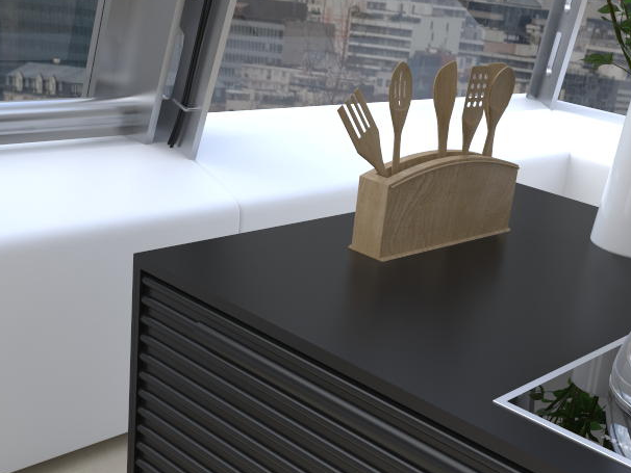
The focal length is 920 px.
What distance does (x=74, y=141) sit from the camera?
8.25 ft

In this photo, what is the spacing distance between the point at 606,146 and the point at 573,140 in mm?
141

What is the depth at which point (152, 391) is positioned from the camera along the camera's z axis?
141cm

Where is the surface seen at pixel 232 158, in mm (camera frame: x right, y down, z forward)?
(-234, -222, 2672)

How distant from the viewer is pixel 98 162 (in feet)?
7.93

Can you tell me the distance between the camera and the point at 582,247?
163cm

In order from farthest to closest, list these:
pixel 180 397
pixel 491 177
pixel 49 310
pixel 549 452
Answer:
pixel 49 310 > pixel 491 177 > pixel 180 397 > pixel 549 452

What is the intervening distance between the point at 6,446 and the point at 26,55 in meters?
0.99

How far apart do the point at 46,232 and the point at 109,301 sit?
0.25 meters

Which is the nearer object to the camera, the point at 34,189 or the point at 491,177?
the point at 491,177

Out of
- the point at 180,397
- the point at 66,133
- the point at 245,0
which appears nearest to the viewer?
the point at 180,397

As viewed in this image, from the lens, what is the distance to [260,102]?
3106 millimetres

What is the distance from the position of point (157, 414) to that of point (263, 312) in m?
0.32

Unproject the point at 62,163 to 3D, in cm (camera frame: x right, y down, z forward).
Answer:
(-63, -18, 236)

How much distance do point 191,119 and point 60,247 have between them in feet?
1.96

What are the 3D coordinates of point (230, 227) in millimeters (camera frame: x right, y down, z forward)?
(-223, -24, 2469)

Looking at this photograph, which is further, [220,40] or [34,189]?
[220,40]

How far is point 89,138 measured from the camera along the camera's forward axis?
8.42 ft

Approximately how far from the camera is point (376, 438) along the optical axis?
1.07 meters

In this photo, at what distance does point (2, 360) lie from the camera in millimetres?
2097

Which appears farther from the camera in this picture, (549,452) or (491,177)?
(491,177)

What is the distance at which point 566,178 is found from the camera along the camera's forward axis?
367 cm

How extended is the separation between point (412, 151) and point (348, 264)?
1777 mm
